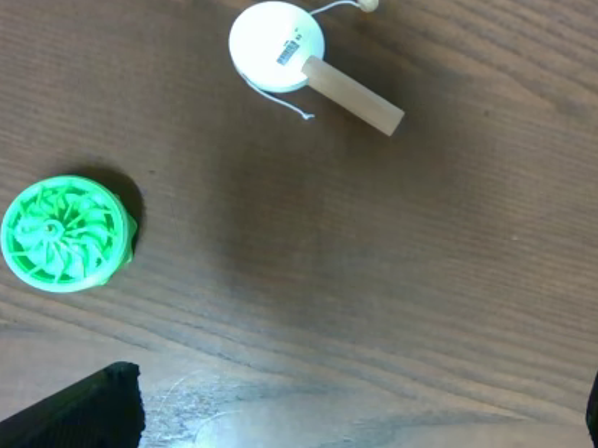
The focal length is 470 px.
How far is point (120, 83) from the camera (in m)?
0.239
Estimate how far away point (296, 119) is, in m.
0.253
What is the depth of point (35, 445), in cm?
6.9
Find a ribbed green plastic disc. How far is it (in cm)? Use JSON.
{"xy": [68, 223], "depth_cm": 20.7}
